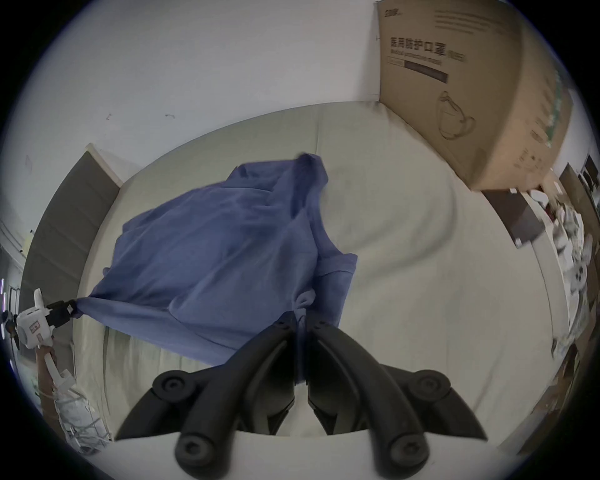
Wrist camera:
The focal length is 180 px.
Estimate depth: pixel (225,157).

45.7 cm

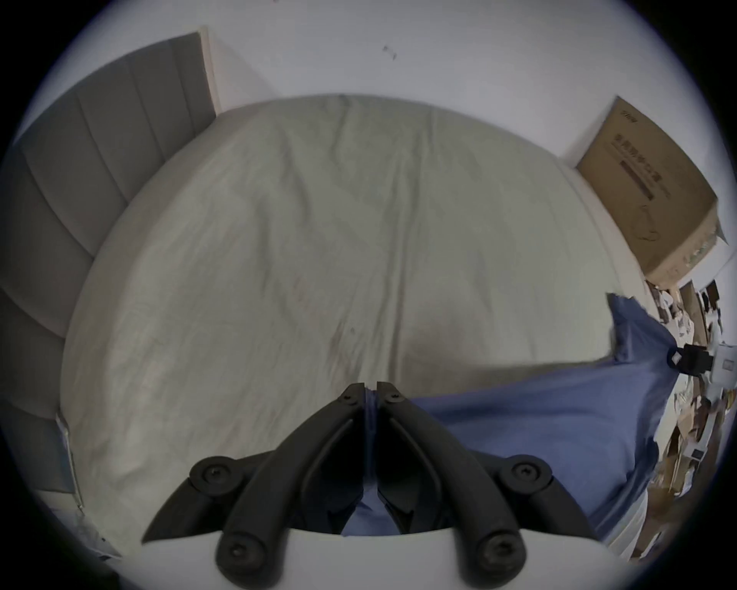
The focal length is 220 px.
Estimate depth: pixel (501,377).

16.6 cm

